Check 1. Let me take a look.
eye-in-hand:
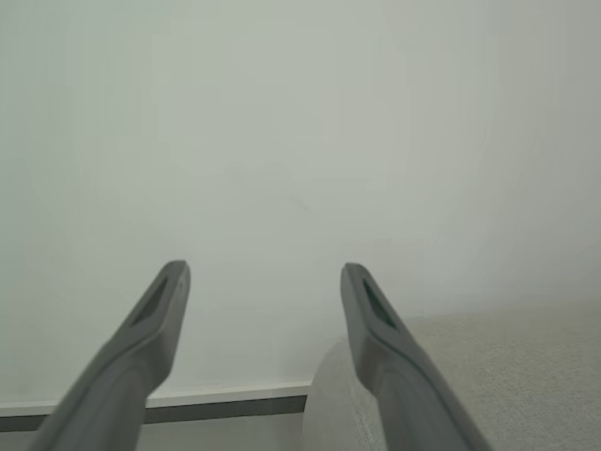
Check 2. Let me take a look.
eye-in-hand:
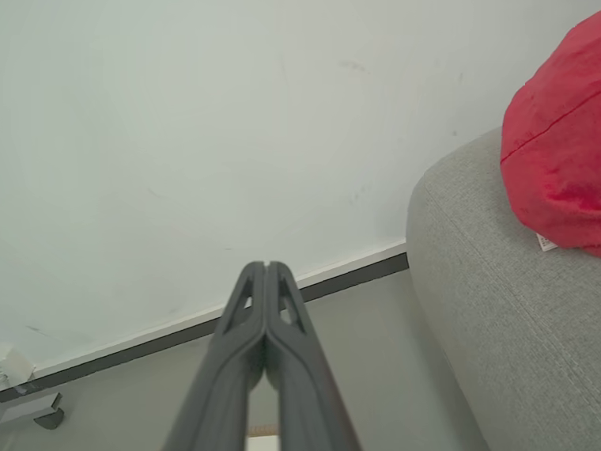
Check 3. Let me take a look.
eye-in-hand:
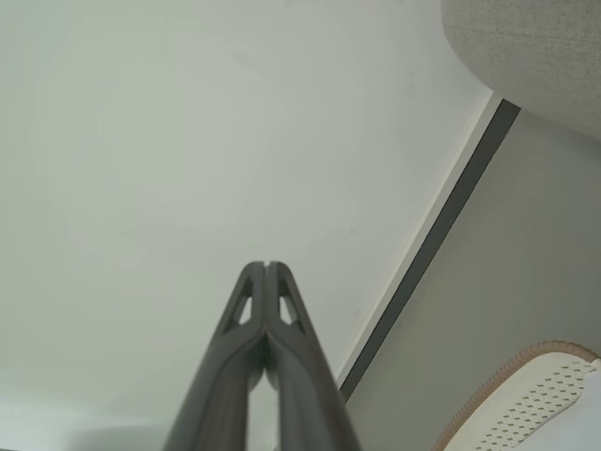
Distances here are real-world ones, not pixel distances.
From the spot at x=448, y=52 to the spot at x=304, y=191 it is 32.1 centimeters.
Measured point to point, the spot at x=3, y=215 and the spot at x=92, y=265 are 17.7 centimeters apart.
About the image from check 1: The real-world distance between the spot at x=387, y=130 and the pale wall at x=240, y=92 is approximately 23.7 centimeters.
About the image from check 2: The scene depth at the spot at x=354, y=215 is 77.5 centimeters.
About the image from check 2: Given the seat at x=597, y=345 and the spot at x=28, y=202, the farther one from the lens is the spot at x=28, y=202.
